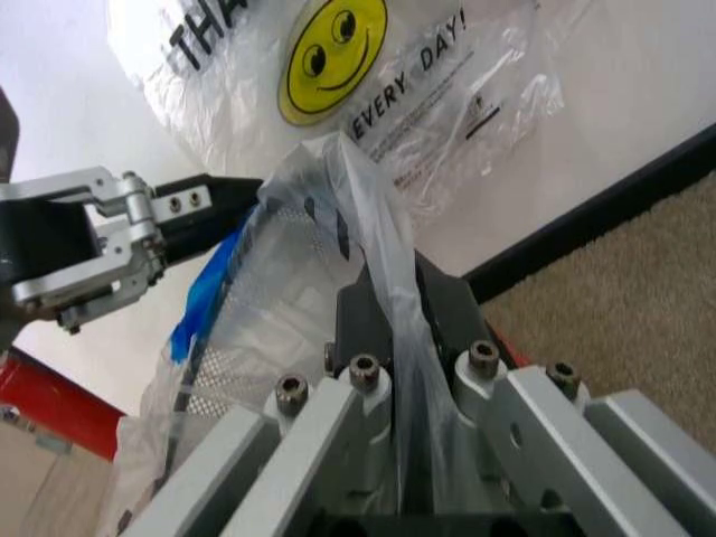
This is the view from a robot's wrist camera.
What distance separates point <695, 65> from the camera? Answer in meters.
0.370 m
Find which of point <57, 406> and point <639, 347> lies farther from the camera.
point <57, 406>
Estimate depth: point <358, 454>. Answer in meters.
0.083 m
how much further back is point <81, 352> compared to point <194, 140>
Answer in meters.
0.341 m
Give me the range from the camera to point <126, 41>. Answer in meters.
0.331 m
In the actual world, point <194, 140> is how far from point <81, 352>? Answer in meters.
0.553 m
